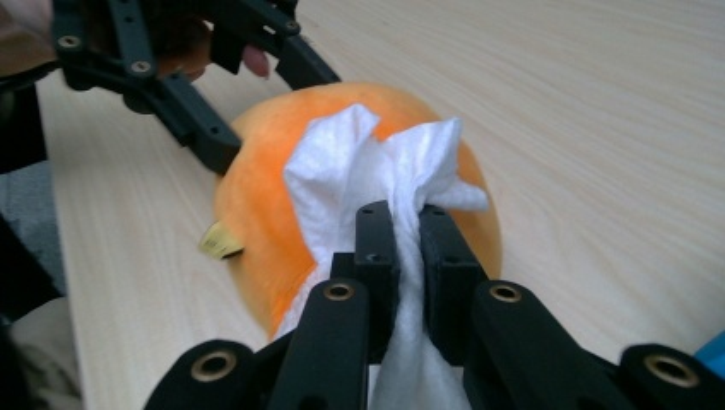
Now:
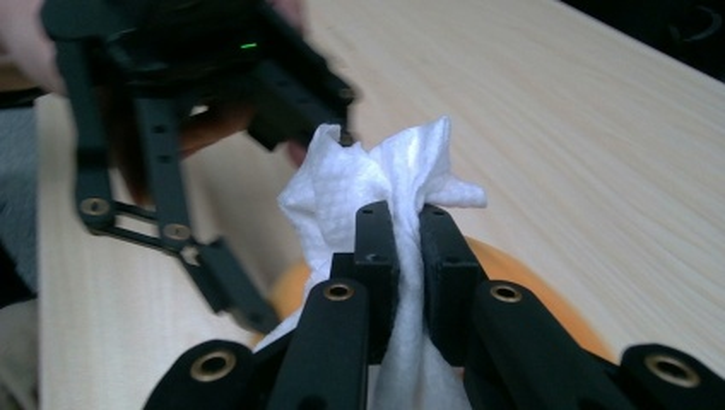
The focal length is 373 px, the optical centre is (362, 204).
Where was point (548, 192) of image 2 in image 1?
[507, 107]
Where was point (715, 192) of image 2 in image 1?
[670, 79]
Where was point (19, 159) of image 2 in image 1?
[47, 209]
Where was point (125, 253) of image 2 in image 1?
[131, 220]
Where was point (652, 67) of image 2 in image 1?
out of view
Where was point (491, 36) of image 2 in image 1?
out of view
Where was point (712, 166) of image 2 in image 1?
[667, 58]
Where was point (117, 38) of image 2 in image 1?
out of view
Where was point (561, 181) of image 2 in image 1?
[520, 97]
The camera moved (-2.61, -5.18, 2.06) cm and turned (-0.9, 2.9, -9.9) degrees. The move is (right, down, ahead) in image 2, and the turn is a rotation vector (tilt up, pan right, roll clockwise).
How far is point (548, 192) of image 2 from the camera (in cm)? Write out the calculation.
In image 1: (507, 107)
Lens distortion: small
Corrected for the turn = (507, 107) rotated by (0.9, -2.9, 9.9) degrees = (501, 127)
Disparity in y = 127 - 192 = -65 px
Pixels from centre = 127 - 204 = -77 px
Depth = (focal length · move down - pixels from centre · move ahead) / disparity = (373 · (-5.18) - (-77) · 2.06) / (-65) = (-1932.14 - (-158.62)) / (-65) = -1773.52 / (-65) = 27.3 cm
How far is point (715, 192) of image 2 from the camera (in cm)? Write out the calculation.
In image 1: (670, 79)
Lens distortion: small
Corrected for the turn = (670, 79) rotated by (0.9, -2.9, 9.9) degrees = (657, 129)
Disparity in y = 129 - 192 = -63 px
Pixels from centre = 129 - 204 = -75 px
Depth = (focal length · move down - pixels from centre · move ahead) / disparity = (373 · (-5.18) - (-75) · 2.06) / (-63) = (-1932.14 - (-154.5)) / (-63) = -1777.64 / (-63) = 28.2 cm
